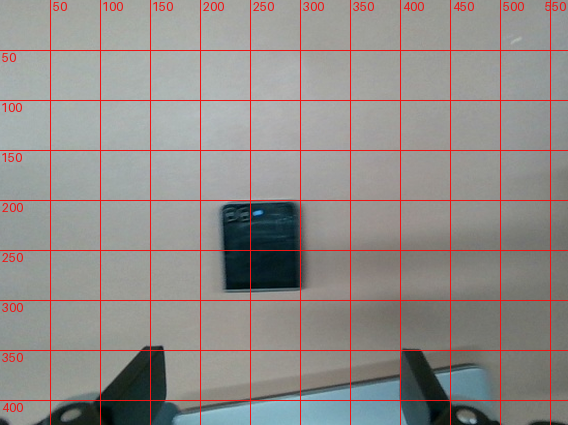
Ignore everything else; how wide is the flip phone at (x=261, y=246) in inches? 2.9 inches
